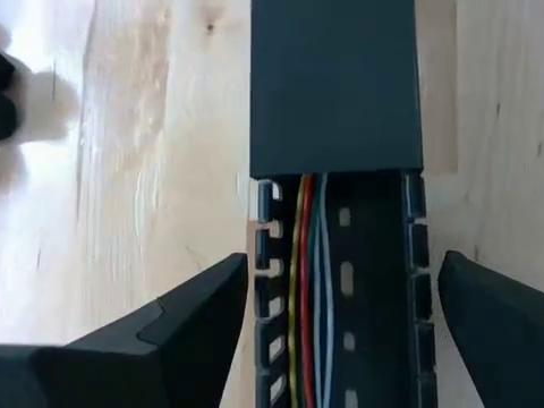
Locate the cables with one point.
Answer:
[309,296]

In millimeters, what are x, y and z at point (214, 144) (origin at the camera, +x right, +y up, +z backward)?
(-27, 28, -178)

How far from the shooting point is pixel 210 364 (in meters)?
0.079

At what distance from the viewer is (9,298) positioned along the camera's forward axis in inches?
7.84

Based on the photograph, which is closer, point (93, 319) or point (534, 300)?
point (534, 300)

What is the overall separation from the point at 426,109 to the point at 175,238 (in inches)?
5.04

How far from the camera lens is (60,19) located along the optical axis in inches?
8.32

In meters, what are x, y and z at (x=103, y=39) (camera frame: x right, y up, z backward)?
(-0.088, 0.087, -0.202)

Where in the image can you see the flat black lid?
[336,84]

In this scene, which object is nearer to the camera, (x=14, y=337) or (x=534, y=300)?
(x=534, y=300)

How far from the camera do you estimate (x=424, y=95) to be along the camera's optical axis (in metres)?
0.154

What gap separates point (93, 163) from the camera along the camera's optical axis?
7.67 inches

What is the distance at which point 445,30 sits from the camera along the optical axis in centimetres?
15.4

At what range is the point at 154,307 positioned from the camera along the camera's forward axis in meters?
0.073

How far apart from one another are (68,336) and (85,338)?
5.73 inches

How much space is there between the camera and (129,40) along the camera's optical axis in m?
0.198

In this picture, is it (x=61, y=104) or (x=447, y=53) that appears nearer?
(x=447, y=53)

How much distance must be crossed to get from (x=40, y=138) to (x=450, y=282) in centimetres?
21.1

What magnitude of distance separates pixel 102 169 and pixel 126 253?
0.045 meters
